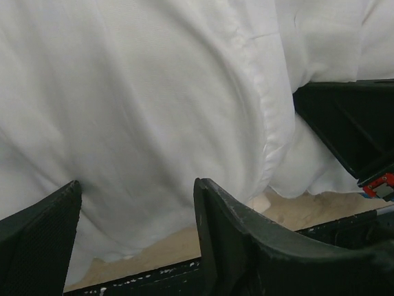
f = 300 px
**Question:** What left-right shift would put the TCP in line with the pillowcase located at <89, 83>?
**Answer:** Left by 0.9 inches

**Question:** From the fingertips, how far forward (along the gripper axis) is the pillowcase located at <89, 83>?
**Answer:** Approximately 1.1 inches

